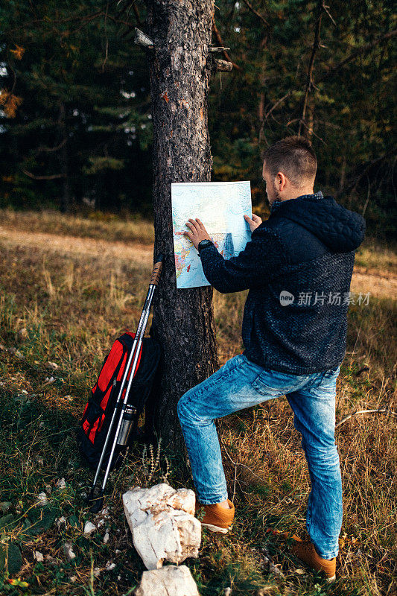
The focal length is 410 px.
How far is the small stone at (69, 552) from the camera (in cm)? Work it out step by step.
Opposite edges: (65, 542), (72, 559)
Real size ≈ 9.8 cm
Size in pixels = √((72 - 65)² + (559 - 542)²) = 18 px
Distance from the camera = focal length × real size / size in pixels = 410 × 9.8 / 18 = 223.2 cm
